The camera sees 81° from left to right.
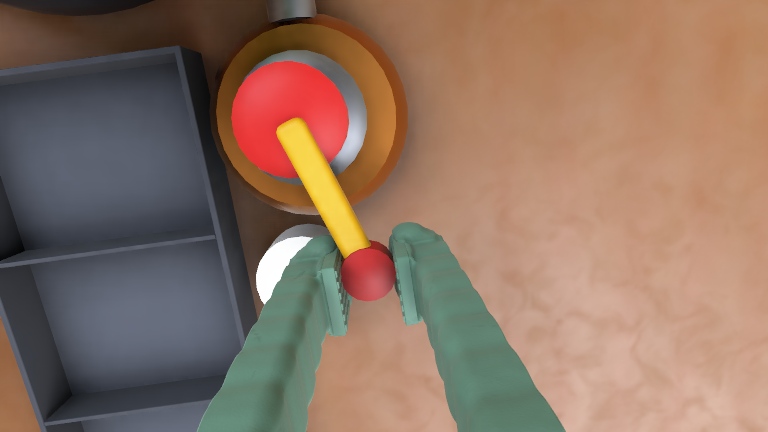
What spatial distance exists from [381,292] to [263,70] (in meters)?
0.113

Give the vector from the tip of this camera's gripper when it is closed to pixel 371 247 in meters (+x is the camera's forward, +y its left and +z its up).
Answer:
(-0.023, -0.001, 0.013)

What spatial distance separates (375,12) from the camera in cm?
28.9

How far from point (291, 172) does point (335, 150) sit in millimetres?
23

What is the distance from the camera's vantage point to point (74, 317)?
0.324 m

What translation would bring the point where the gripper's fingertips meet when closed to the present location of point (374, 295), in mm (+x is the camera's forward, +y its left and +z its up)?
(-21, -3, -9)

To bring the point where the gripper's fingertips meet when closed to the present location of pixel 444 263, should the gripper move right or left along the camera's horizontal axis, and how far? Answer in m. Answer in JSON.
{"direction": "right", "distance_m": 0.032}

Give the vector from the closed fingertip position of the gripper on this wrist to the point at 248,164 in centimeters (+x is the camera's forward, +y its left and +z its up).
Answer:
(3.6, 7.3, 5.8)

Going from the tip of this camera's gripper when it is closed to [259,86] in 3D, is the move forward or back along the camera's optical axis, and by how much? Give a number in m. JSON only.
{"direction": "back", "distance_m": 0.036}

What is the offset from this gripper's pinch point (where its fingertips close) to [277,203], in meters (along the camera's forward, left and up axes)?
(0.046, 0.058, 0.035)

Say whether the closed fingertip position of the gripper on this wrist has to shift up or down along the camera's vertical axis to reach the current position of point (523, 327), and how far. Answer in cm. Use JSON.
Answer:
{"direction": "down", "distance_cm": 5.6}

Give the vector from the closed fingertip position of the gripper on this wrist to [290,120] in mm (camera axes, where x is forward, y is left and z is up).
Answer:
(-35, 34, 69)

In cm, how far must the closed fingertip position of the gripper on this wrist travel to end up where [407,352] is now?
13.7

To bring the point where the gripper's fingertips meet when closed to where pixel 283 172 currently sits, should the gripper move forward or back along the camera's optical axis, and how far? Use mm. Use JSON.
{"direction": "back", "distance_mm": 24}

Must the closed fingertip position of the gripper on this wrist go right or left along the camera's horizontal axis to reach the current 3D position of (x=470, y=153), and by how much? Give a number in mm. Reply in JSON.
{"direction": "right", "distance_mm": 66}

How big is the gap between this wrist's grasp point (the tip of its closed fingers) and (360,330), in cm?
12.1

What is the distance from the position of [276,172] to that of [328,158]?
0.025 meters

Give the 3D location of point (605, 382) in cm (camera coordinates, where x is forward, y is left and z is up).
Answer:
(35.5, -17.4, -13.0)

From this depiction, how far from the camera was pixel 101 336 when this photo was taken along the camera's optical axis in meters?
0.328

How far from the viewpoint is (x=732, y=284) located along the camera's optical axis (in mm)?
340
